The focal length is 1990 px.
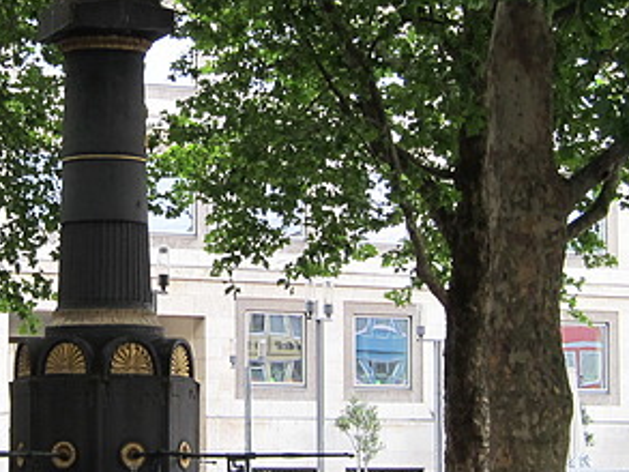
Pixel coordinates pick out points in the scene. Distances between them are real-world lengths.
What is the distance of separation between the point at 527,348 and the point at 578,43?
18.2 ft

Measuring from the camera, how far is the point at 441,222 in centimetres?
2548

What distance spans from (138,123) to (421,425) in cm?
4818

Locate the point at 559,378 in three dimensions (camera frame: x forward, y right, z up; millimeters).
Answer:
(15292, 1841, -1079)

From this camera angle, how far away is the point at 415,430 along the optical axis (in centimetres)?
6542

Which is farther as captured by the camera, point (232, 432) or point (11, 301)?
point (232, 432)

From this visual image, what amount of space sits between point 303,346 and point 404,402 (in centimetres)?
437

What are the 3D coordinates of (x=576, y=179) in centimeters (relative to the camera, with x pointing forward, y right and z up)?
(1578, 203, 44)

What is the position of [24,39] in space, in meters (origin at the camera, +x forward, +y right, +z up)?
(26.03, -3.81, 2.59)

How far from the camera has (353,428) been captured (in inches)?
2452

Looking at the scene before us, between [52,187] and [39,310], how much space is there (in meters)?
34.4

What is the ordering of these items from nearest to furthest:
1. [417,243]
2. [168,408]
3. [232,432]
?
1. [168,408]
2. [417,243]
3. [232,432]

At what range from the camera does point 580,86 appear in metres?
20.1

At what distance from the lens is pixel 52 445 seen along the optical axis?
685 inches

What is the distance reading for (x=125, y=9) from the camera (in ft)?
59.3

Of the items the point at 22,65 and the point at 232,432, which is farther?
the point at 232,432

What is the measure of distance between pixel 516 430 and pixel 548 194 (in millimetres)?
1821

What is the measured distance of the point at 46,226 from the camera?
2752 cm

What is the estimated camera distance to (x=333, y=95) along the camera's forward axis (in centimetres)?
2651

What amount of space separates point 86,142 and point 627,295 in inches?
2035

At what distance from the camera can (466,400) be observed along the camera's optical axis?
25.0 metres

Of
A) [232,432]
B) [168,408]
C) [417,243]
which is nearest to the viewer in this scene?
[168,408]
